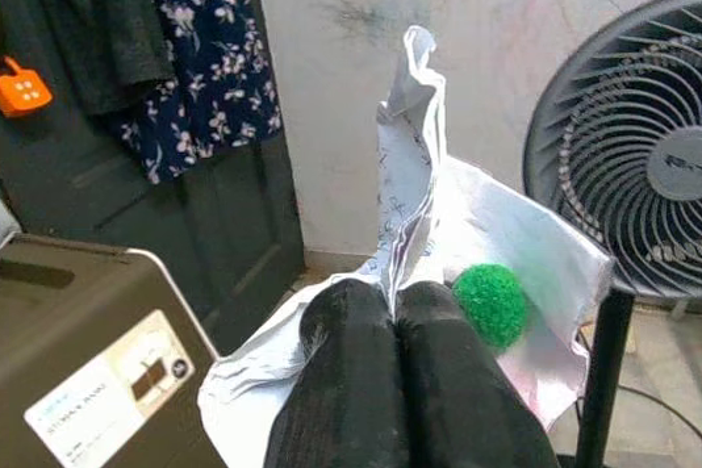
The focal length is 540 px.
Work out how long the white label seen at 111,397 is. Report lengths in centimeters. No need to be exact. Digits only.

10

How wide must the gripper open to fit around the white label seen at 111,397, in centimeters? No need to be exact. Digits only.

5

Identify whichever of the white label seen at 111,397 and the green pompom seen at 493,304 lies farther from the camera.

white label

camera to the paper seen at 450,258 distance pls
Report lengths in centimeters. No need to be exact. Digits only.

12

